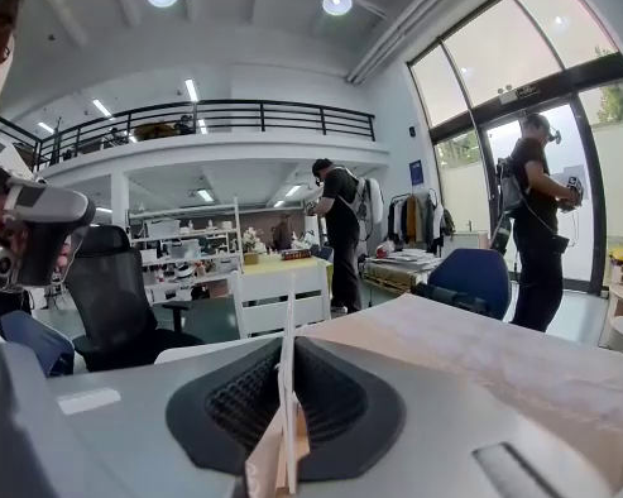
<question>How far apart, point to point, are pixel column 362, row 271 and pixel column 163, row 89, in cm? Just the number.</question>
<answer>712.6</answer>
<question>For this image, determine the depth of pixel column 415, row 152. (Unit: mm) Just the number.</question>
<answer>3307</answer>
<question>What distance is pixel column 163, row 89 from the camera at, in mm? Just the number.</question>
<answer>3508</answer>
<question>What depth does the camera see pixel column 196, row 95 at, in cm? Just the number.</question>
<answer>414.5</answer>
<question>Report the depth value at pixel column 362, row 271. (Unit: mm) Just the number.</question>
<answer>3535</answer>
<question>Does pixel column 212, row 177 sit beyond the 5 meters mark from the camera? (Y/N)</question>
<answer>N.</answer>
